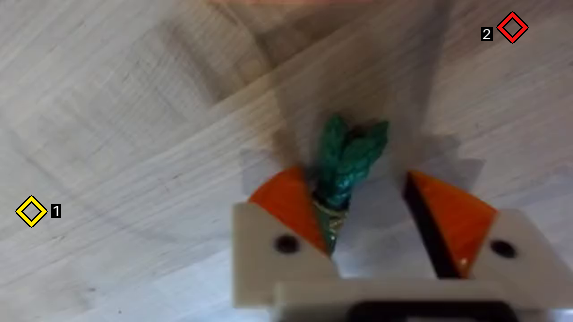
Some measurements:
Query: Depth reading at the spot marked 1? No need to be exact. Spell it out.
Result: two hundred fourteen millimetres
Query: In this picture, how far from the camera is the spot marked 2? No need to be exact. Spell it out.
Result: one hundred fifty-six millimetres
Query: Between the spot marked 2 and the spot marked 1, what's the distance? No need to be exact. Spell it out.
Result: two hundred ninety-seven millimetres
